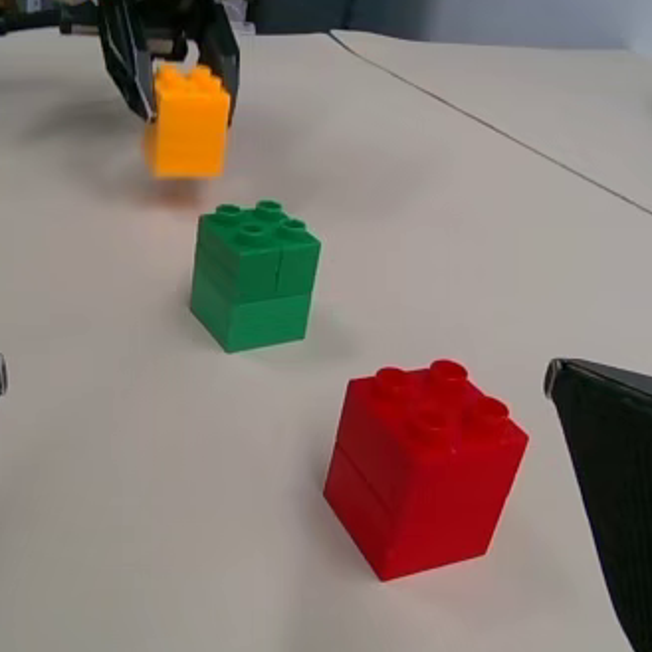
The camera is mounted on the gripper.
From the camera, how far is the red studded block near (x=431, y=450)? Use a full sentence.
The z-distance from the camera to the red studded block near (x=431, y=450) is 16.7 centimetres.
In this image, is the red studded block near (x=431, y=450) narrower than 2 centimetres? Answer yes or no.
no
